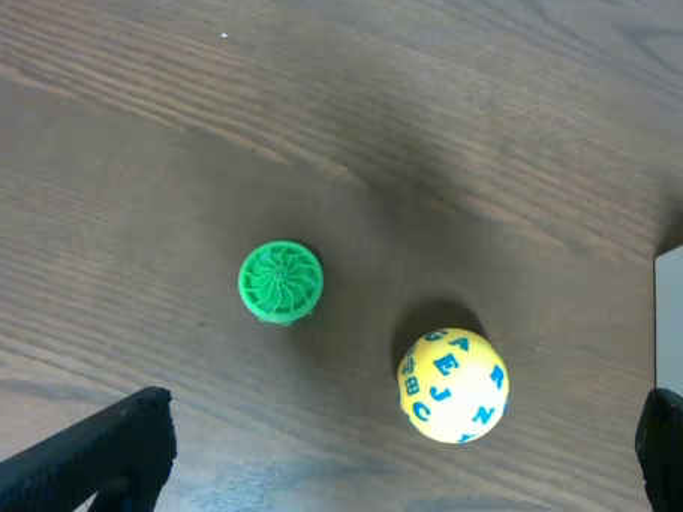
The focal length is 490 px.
If a robot asked for the rightmost of the ball and the green round toy picked the ball, did it make a mistake?
no
Moving the ball away from the photo's centre by pushing: which side is the pusher on, left or right?
left
Sweeping your gaze down the frame from its upper edge, which would you notice first, the ball or the green round toy?
the green round toy
